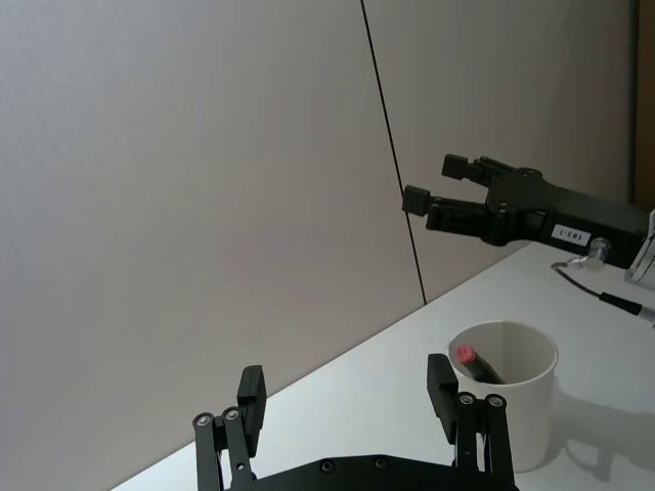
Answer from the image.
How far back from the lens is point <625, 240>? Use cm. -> Point <625, 240> has a depth from the camera of 24.0 centimetres.
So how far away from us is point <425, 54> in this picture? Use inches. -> The camera sees point <425, 54> at a depth of 21.6 inches.
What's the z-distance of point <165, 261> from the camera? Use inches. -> Measured from the camera, point <165, 261> is 17.3 inches away.
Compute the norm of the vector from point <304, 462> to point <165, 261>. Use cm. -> From point <304, 462> to point <165, 261> it is 25.9 centimetres.
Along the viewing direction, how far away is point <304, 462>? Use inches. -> Point <304, 462> has a depth from the camera of 16.3 inches.
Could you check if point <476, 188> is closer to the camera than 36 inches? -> yes
